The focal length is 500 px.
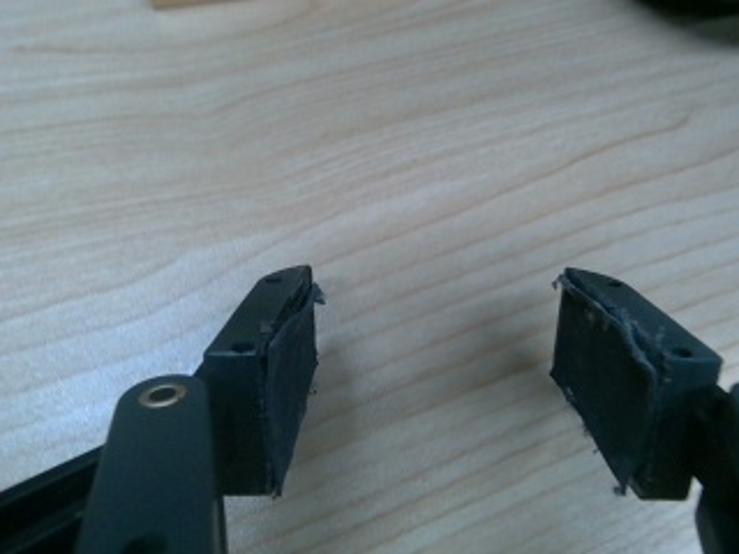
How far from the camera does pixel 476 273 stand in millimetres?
124

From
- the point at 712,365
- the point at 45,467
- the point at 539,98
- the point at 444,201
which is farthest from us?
the point at 539,98

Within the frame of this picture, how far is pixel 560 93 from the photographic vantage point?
15.9 cm

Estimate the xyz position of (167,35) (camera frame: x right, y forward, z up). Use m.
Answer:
(-0.067, 0.168, 0.080)

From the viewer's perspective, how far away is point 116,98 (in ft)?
0.499

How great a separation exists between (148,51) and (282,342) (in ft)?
0.438

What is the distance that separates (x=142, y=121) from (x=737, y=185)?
174 mm

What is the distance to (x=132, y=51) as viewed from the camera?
16.3 cm

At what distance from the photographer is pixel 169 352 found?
0.367 ft

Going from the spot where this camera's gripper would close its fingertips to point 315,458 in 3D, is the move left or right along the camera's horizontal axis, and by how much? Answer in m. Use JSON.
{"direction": "left", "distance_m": 0.025}

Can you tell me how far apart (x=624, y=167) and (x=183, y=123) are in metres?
0.129

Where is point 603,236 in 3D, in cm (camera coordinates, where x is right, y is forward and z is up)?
(6.2, 13.0, 1.1)

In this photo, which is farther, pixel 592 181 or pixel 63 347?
pixel 592 181

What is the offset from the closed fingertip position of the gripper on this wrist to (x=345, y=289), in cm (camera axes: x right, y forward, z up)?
(-2.0, 0.8, 0.5)

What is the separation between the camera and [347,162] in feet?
0.464

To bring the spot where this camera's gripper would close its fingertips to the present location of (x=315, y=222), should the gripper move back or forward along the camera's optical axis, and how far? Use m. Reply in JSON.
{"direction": "forward", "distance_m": 0.018}

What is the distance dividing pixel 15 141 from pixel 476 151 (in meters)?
0.130

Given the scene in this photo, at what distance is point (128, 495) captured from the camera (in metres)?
0.052

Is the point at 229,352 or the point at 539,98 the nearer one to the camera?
the point at 229,352

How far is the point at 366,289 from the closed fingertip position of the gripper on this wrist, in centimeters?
1.7

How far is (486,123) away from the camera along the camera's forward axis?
15.1 cm

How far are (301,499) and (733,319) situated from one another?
10.9cm

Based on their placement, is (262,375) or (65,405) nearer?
(262,375)

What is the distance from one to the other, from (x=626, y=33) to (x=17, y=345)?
0.687 ft

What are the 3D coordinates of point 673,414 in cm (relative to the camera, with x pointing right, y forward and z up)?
(4.2, 6.7, -1.9)

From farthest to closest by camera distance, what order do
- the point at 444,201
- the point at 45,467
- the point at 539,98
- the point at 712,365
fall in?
1. the point at 539,98
2. the point at 444,201
3. the point at 45,467
4. the point at 712,365

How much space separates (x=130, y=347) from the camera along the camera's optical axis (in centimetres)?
11.2
